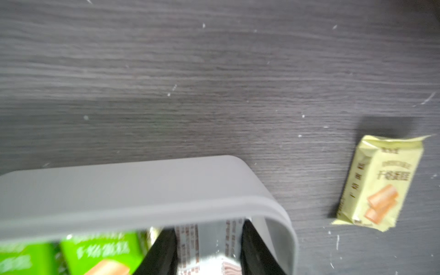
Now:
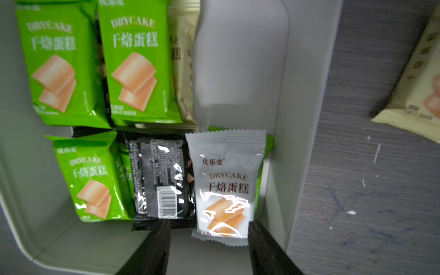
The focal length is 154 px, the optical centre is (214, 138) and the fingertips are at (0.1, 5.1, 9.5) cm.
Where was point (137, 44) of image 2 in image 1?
[107, 252]
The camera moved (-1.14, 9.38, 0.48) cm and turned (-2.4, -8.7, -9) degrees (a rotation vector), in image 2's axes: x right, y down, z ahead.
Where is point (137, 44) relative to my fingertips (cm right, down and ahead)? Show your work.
Match in image 1: (107, 252)
Lens distortion: small, but non-square pixels can throw off triangulation
Estimated depth ≈ 9.1 cm
Right of the camera ≈ -4.5 cm
Down from the camera ≈ -5.2 cm
From the fingertips = (right, down, depth) - fingertips = (-4.5, -5.2, 9.1) - (0.1, 5.1, 9.5) = (-4.6, -10.3, -0.4) cm
If I closed now, would that point be between the fingertips? no
